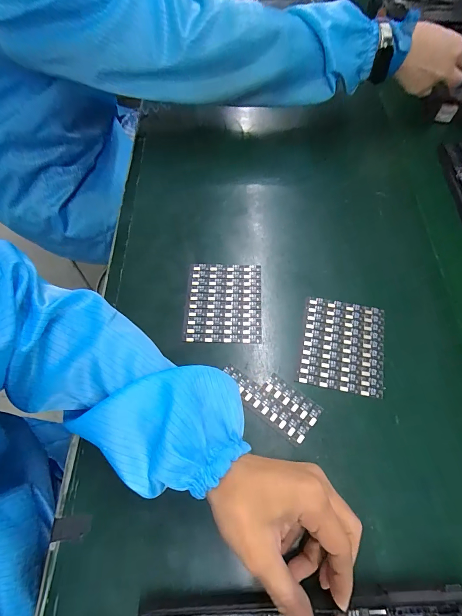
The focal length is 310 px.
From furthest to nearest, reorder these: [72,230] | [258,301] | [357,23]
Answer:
[72,230], [357,23], [258,301]

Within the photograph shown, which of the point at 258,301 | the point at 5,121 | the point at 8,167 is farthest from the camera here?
the point at 8,167

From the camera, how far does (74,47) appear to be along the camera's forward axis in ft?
1.445

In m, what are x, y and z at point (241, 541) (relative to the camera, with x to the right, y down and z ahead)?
(0.007, 0.155, 0.195)

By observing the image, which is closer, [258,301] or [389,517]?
[389,517]

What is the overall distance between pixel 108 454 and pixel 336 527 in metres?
0.172

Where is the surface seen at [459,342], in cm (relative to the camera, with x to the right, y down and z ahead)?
(24.0, 3.8, 33.0)

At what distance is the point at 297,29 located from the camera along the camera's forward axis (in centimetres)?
43.4

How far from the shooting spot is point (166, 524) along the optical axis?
0.251 meters

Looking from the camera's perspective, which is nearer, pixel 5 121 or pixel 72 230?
pixel 5 121

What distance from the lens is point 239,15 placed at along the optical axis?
42.7 centimetres

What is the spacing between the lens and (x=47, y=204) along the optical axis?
0.622 meters

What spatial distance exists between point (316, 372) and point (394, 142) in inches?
19.32

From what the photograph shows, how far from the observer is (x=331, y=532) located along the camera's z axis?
7.55 inches

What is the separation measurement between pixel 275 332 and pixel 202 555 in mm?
212

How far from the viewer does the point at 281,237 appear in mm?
397

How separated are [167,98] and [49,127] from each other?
229 millimetres

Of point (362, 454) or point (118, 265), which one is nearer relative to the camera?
point (362, 454)

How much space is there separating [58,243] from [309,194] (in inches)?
21.38

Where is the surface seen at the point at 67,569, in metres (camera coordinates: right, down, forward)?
(-0.133, 0.213, 0.239)

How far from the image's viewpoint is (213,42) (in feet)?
1.393

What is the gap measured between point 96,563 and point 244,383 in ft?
0.635

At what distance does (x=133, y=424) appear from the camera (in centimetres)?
23.8
